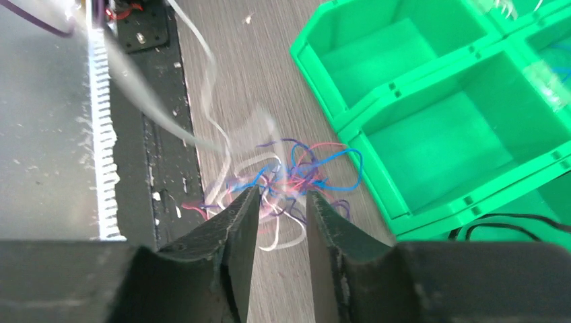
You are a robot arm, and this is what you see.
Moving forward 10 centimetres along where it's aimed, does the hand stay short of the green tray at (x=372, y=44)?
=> Yes.
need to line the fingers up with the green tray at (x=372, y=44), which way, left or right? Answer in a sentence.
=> With the gripper as reference, the green tray at (x=372, y=44) sits to the right.
